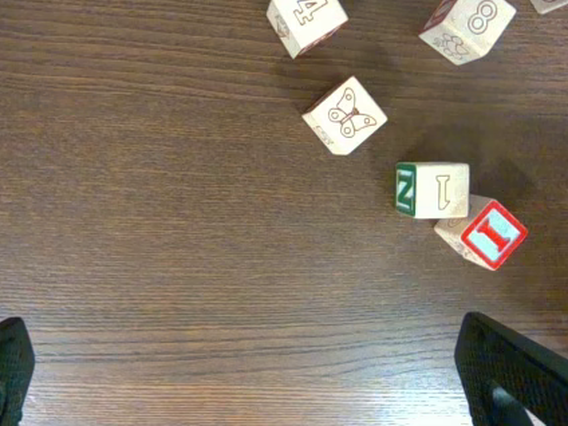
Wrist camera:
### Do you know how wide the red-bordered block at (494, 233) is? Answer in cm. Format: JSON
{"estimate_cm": 3}

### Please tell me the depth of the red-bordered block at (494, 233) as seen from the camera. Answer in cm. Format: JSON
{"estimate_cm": 24}

